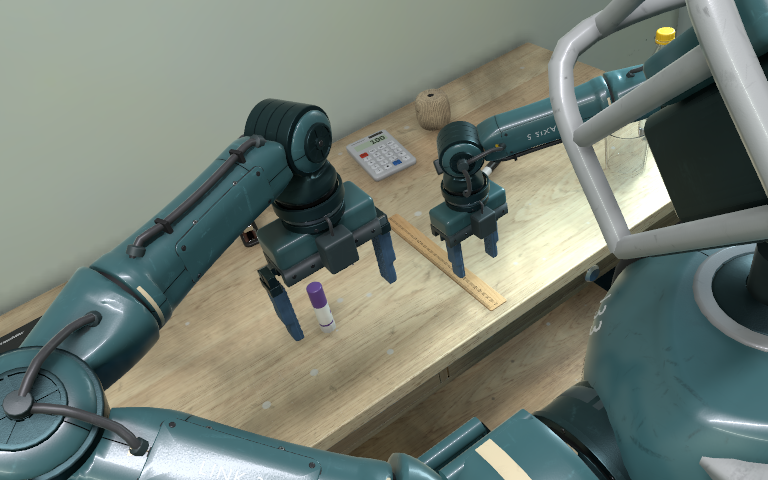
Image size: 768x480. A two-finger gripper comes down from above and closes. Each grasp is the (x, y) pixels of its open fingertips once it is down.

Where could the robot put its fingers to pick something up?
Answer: [[304, 306], [332, 295]]

